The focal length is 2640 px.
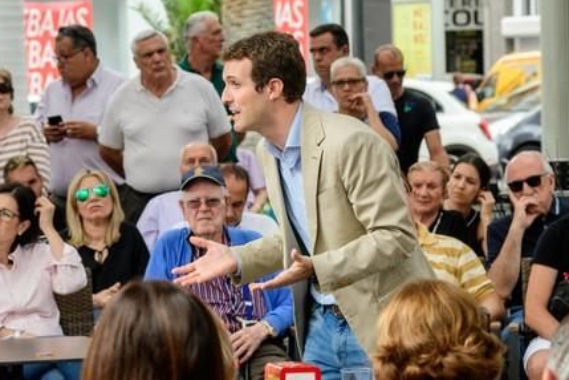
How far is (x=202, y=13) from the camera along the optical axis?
59.6 feet

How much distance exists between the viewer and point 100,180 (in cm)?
1412

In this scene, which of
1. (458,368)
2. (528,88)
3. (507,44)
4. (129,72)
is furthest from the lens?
(507,44)

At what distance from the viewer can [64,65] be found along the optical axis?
17.7m

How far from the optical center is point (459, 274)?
12500mm

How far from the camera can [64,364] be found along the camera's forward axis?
13.0m

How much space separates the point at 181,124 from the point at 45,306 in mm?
3423

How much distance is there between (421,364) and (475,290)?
17.7 ft

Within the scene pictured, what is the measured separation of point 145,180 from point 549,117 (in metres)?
5.28

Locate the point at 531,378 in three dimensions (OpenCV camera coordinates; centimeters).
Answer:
(109, 83, 1170)

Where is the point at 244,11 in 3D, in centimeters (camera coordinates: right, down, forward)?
(-47, -210, 3108)

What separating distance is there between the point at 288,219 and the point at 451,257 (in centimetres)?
287

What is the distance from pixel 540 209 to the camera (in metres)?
13.6

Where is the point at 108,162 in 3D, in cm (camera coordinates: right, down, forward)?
(-112, -17, 1680)

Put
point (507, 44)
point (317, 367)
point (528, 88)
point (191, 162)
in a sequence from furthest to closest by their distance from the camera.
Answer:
point (507, 44) > point (528, 88) > point (191, 162) > point (317, 367)

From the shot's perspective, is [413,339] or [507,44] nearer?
[413,339]

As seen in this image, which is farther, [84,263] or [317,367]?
[84,263]

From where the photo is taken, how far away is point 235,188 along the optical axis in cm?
1448

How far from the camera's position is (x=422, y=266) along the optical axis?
382 inches

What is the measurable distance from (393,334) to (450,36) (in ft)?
201

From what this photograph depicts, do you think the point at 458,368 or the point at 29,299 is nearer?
the point at 458,368

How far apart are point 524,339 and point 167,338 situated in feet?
25.2

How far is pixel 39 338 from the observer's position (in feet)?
40.5
